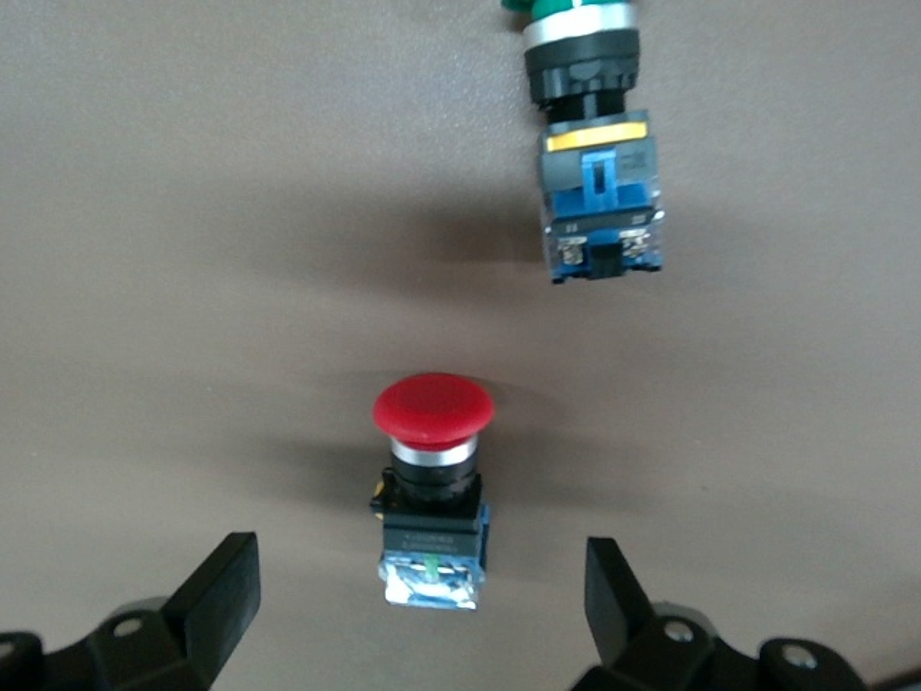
Input: What is the current distance between the fingertips and the red button seen at (430, 490)? No need to be exact. Reply in plain English.
Output: The distance from the fingertips to the red button seen at (430, 490) is 20 mm.
